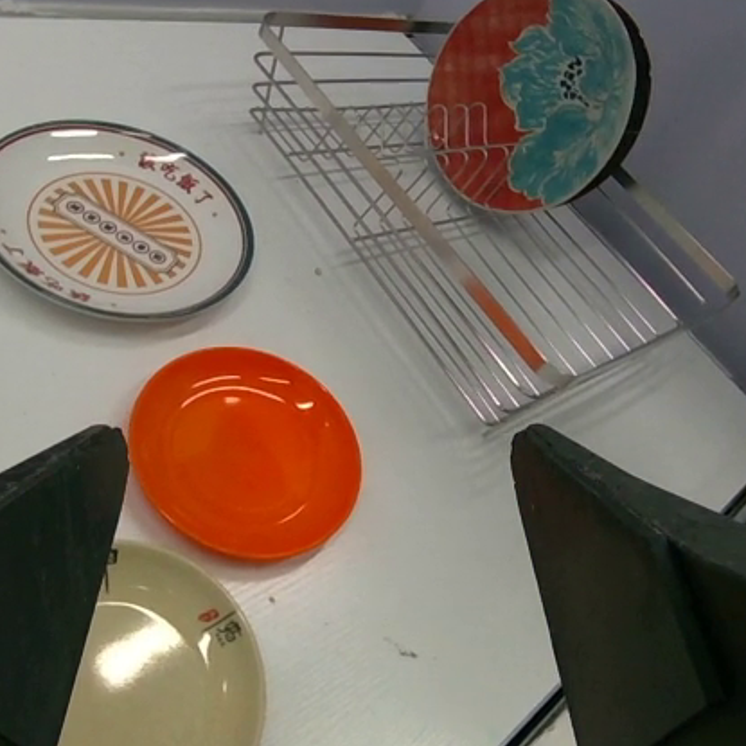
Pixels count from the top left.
If you stretched a string from the orange-red plate near (243, 446) straight to the cream plate near (168, 705), how long would it be? Reply in plain English.
The distance separating the orange-red plate near (243, 446) and the cream plate near (168, 705) is roughly 15.8 cm.
Quick check: the orange-red plate near (243, 446) wider than 34 cm?
No
what depth is the orange-red plate near (243, 446) at
Reply in plain English.
The distance from the camera to the orange-red plate near (243, 446) is 45.3 cm.
the cream plate near (168, 705) vs the white sunburst plate near (103, 216), which is further away
Reply in plain English.
Comparing the white sunburst plate near (103, 216) and the cream plate near (168, 705), the more distant object is the white sunburst plate.
Work out how far the dish rack is from the camera's viewpoint. Reply in plain English.
The z-distance from the camera to the dish rack is 76.7 cm.
